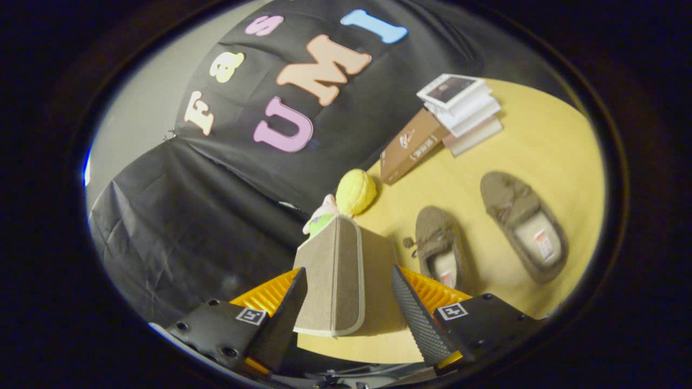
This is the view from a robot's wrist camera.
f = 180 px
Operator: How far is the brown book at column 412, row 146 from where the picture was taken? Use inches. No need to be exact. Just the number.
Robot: 19
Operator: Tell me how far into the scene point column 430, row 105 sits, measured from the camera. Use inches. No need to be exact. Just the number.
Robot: 19
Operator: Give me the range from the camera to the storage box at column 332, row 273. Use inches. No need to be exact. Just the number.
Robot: 9
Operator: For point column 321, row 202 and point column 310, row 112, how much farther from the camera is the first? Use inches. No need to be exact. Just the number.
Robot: 17
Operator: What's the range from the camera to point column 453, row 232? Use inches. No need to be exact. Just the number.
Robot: 9
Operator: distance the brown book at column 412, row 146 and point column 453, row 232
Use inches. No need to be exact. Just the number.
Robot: 14
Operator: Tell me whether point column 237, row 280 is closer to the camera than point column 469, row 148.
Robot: Nope
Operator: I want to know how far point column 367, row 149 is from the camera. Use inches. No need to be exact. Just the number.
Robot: 36
